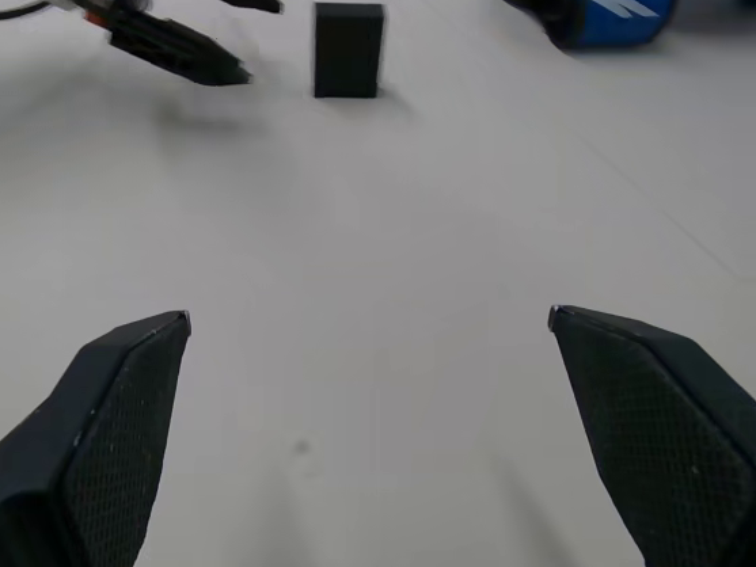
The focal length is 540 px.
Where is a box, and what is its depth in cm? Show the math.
Location: (346, 49)
Endpoints: (349, 3), (349, 98)
Size in the image = 98 - 3 = 95 px
True size: about 5.5 cm
Distance = focal length * true size / size in the image = 540 * 5.5 / 95 = 31.3 cm
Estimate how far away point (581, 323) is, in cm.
9.3
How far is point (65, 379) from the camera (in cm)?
7.0
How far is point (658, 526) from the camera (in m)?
0.07
